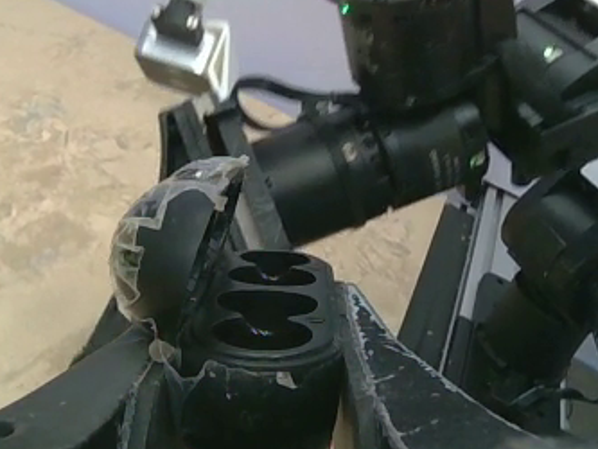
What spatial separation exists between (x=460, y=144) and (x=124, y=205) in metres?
0.286

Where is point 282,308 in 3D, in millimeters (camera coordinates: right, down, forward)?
(-3, 14, 123)

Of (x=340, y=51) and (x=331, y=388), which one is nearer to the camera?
(x=331, y=388)

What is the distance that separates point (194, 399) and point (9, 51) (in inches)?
25.00

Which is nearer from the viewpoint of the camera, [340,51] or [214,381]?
[214,381]

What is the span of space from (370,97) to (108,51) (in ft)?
1.618

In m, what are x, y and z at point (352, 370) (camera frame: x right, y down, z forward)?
(0.008, 0.020, 0.099)

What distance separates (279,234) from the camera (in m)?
0.294

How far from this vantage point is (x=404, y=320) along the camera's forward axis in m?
0.530

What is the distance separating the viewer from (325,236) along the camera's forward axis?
327 mm

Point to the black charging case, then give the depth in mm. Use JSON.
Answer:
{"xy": [254, 406], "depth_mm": 101}

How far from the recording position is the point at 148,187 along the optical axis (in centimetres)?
54.9

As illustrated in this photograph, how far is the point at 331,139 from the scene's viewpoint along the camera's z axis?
0.315 meters

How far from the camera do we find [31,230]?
0.461 m

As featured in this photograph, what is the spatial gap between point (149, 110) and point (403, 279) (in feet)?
0.923

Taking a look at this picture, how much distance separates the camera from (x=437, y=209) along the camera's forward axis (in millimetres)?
700

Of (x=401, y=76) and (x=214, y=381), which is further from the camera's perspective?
(x=401, y=76)

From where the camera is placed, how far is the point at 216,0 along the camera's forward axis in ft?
2.542
